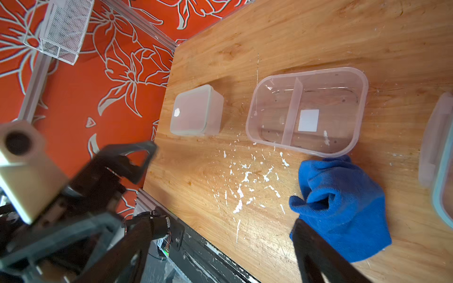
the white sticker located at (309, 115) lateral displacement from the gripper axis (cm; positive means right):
18
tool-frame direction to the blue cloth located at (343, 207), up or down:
down
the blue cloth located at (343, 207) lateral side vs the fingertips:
right
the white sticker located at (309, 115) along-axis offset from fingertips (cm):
26
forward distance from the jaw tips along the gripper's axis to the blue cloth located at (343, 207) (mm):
80
